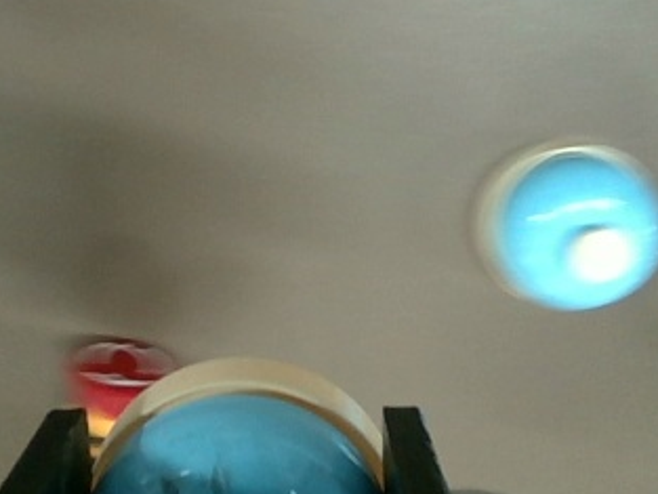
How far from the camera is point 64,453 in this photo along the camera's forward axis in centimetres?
14.3

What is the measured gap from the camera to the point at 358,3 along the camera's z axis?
292mm

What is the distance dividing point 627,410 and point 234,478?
26.7cm

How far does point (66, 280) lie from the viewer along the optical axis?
0.323 metres

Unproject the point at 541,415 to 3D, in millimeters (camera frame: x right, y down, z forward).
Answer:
(89, 69, 357)

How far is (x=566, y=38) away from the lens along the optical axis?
30.2cm

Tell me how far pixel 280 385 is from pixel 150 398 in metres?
0.023

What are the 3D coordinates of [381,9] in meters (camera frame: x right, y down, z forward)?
(0.019, -0.088, 0.293)

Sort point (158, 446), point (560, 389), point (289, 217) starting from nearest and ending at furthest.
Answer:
point (158, 446)
point (289, 217)
point (560, 389)

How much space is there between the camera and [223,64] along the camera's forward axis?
0.973 feet

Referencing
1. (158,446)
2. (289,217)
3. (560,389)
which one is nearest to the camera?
(158,446)

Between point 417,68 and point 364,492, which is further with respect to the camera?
point 417,68

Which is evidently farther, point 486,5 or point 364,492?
point 486,5

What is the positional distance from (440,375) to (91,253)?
0.495 ft

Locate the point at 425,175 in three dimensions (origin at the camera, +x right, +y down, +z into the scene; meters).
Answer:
(0.037, -0.028, 0.318)

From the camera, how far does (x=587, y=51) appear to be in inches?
11.98

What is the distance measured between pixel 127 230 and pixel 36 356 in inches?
2.65

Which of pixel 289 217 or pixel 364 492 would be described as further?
pixel 289 217

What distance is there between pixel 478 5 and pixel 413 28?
2.5 centimetres

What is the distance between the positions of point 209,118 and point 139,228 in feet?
0.170

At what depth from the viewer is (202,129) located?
305 mm

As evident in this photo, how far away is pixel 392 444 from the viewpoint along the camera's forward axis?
145 millimetres

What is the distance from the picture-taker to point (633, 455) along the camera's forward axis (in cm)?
36.7
